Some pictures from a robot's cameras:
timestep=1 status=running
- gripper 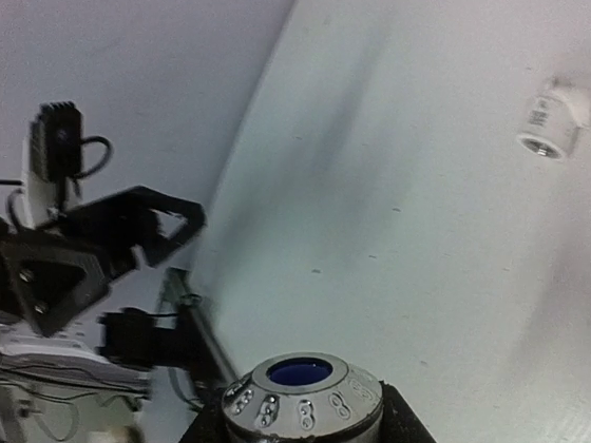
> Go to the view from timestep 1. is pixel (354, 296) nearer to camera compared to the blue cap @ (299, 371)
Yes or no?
No.
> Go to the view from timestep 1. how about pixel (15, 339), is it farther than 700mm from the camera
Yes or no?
No.
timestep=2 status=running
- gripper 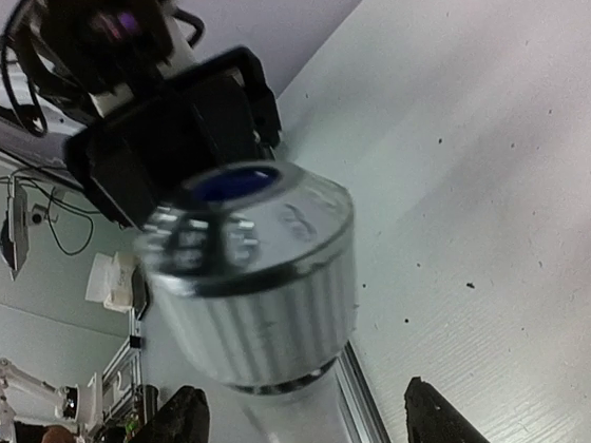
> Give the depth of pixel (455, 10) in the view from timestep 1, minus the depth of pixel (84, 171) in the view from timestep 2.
152mm.
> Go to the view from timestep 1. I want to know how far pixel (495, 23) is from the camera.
257mm.
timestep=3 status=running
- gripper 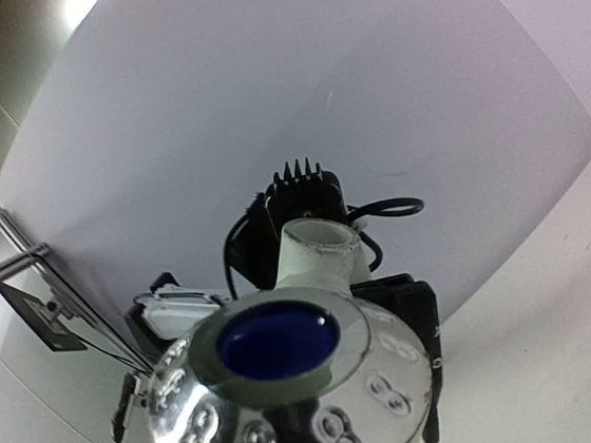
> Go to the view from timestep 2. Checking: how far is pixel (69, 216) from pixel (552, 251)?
912mm.
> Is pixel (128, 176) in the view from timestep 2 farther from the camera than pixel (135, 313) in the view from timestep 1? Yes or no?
No.
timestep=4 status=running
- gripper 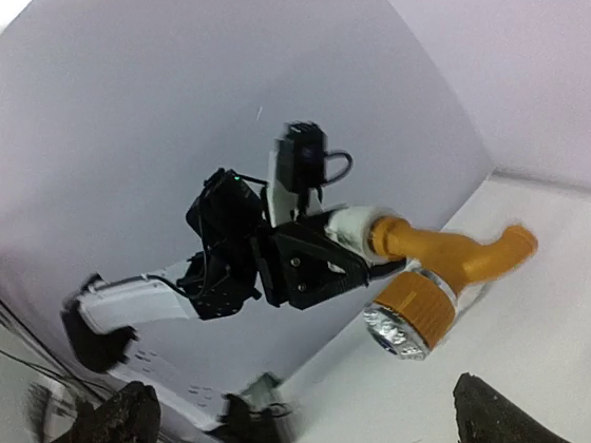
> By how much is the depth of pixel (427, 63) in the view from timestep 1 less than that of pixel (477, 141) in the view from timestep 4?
461mm.
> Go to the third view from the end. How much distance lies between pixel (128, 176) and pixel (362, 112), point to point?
364mm.
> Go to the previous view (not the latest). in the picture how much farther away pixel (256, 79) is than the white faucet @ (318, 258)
440mm.
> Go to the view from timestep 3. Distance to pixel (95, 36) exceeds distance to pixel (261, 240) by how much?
327mm.
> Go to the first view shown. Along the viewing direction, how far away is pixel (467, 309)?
232mm.
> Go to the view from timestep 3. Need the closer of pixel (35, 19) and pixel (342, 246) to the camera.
Pixel (342, 246).
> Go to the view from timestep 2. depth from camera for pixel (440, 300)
284mm.
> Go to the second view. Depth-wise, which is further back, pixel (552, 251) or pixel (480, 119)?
Pixel (480, 119).
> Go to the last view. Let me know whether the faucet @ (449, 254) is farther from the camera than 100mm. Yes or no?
Yes.
